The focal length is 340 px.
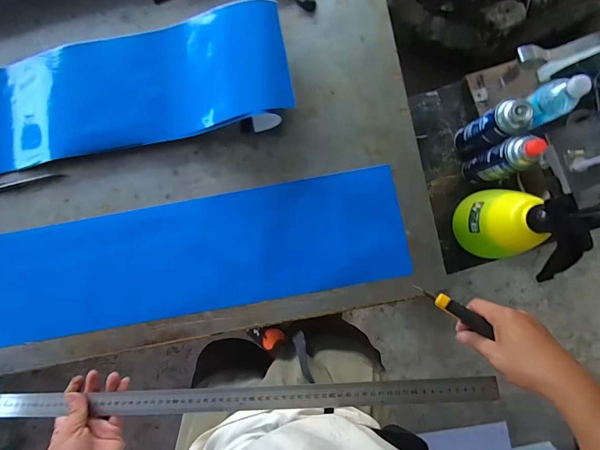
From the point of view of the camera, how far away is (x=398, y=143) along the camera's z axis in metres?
0.606

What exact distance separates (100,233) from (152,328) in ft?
0.650

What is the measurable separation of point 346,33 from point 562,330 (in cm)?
139.8

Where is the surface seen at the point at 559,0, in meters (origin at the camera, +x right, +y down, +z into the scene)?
(0.947, -0.823, 1.292)

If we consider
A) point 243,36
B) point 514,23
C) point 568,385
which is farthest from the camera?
point 514,23

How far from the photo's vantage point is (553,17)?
4.313 ft

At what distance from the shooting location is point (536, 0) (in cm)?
126.8

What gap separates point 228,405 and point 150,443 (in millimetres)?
1122

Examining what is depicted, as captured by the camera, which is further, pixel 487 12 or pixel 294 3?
pixel 487 12

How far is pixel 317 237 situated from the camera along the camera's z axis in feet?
1.998

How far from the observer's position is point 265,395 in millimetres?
422

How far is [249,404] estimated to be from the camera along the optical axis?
420mm

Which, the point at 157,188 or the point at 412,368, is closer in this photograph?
the point at 157,188

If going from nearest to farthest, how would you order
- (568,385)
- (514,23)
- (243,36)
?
(568,385), (243,36), (514,23)

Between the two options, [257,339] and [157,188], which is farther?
[257,339]

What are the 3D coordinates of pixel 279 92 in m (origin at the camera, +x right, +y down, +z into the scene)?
(-0.037, -0.224, 0.571)

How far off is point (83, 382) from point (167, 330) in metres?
0.159

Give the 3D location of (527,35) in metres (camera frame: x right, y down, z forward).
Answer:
(0.861, -0.721, 1.331)

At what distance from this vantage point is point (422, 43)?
1309 millimetres

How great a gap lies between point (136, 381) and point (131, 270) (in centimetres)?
90.4

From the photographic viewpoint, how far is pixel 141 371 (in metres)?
1.291

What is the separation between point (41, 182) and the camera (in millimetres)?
582

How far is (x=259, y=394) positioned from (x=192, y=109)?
1.547ft
